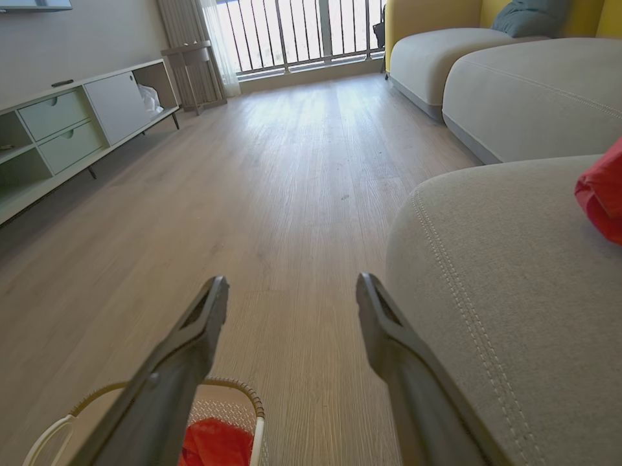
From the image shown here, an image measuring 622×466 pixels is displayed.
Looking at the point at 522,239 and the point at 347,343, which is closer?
the point at 522,239

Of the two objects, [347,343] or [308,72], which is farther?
[308,72]

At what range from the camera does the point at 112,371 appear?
664 millimetres

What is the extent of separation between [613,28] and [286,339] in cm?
155.6

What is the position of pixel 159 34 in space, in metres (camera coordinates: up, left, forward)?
(1.826, 1.389, 2.834)

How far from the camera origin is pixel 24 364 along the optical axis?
719 millimetres

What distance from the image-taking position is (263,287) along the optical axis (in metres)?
0.82

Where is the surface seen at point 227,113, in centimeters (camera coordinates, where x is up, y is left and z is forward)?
(102.1, 71.6, 270.9)

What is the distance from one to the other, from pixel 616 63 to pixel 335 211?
2.553 feet

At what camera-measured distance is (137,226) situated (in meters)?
1.21

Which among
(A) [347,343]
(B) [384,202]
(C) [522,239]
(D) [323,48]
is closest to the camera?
(C) [522,239]

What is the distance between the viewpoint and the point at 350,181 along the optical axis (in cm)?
126.8

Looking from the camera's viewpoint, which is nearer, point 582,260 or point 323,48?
point 582,260

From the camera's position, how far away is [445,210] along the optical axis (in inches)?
15.42

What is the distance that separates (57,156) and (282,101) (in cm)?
184.9

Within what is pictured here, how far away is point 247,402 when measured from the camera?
0.43 metres

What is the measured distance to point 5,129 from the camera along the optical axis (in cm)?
118.4

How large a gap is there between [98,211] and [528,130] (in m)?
1.62

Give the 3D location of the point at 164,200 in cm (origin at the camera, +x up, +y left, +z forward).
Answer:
(13.9, 64.2, 137.0)

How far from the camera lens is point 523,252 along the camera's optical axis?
29.2 centimetres

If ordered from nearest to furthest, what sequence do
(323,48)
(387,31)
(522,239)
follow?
(522,239)
(387,31)
(323,48)

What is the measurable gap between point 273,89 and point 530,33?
2.40 m

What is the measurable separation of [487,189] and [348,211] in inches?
27.13
